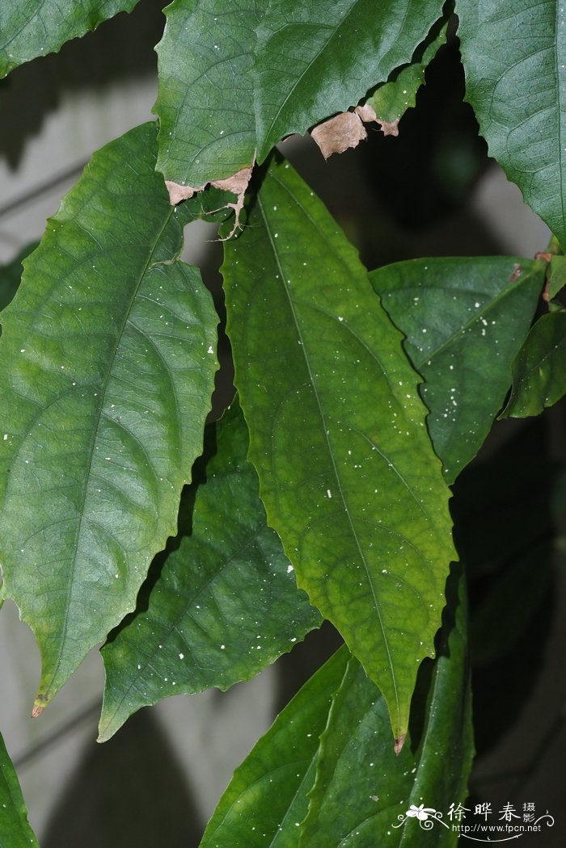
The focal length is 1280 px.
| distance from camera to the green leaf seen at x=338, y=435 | 32.9 centimeters |
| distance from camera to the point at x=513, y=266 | 38.1 centimeters |
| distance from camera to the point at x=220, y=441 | 35.4 centimeters |
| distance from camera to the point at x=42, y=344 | 30.9 centimeters |
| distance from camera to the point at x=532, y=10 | 31.3 centimeters |
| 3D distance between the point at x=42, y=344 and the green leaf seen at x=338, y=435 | 7.8 centimeters |
